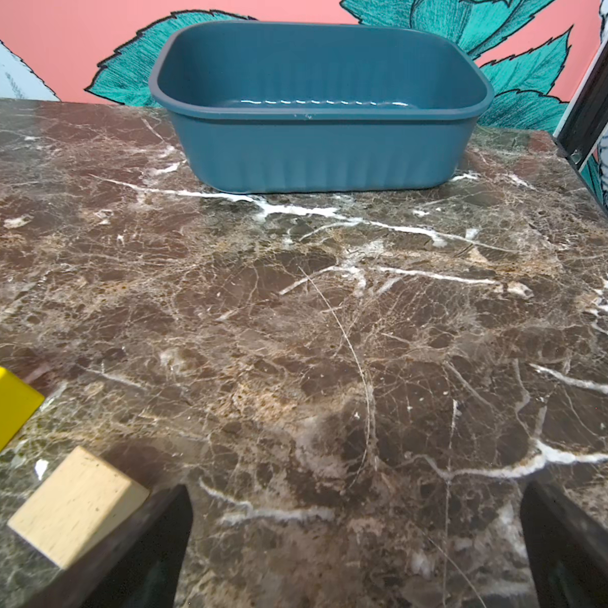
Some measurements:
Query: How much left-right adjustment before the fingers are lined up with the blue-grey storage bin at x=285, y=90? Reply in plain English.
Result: 0.068 metres to the left.
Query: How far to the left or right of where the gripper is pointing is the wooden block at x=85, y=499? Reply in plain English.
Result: That's 0.100 metres to the left.
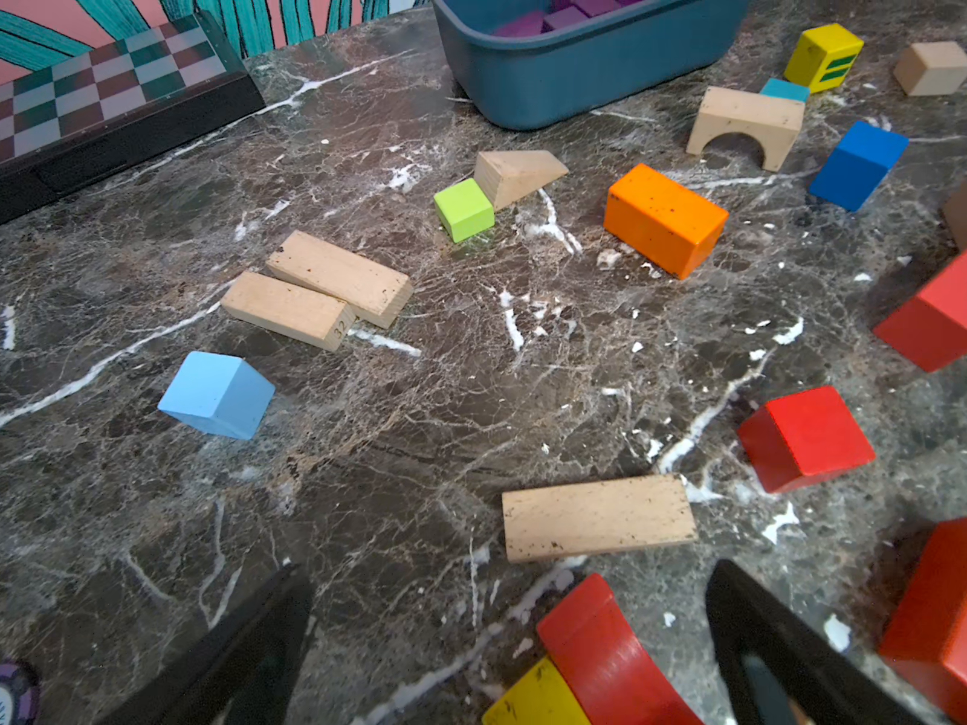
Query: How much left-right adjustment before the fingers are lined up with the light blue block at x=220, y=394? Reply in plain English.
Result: 0.131 metres to the left.
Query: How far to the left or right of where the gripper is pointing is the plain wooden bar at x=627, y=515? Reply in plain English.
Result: That's 0.048 metres to the right.
